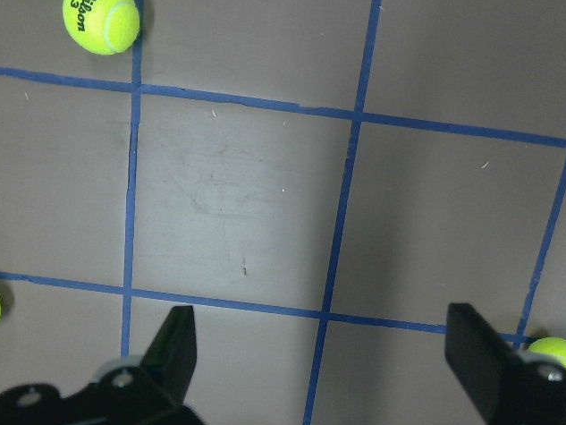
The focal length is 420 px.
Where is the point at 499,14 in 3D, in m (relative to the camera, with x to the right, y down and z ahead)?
(0.220, -0.201, 0.419)

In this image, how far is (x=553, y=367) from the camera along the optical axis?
9.8 cm

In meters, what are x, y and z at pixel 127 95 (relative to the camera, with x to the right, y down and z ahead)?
(-0.167, -0.126, 0.451)

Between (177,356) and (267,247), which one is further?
(267,247)

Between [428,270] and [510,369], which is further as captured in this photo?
[428,270]

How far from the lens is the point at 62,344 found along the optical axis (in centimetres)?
52.8

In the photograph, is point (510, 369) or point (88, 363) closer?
point (510, 369)

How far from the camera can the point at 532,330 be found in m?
0.503

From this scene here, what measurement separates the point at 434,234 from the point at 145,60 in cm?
37.0

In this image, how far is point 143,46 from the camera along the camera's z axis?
1.438 ft

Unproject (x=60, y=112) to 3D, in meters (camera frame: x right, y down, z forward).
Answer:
(-0.242, -0.109, 0.457)

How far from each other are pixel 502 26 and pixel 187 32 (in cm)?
32.3

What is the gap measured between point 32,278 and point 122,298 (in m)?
0.110

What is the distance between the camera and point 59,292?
20.08 inches

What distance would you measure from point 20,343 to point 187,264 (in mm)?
243

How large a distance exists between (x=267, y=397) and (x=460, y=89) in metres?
0.434

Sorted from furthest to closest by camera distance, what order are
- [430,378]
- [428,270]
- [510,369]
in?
[430,378] → [428,270] → [510,369]

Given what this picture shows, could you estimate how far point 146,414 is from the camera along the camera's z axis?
82 millimetres

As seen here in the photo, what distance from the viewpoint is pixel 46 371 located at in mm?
538

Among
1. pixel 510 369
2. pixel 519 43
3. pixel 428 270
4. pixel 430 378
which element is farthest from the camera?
pixel 430 378

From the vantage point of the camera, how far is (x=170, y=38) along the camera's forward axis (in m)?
0.435

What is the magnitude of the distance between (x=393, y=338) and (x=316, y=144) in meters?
0.256

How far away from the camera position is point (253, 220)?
481 millimetres
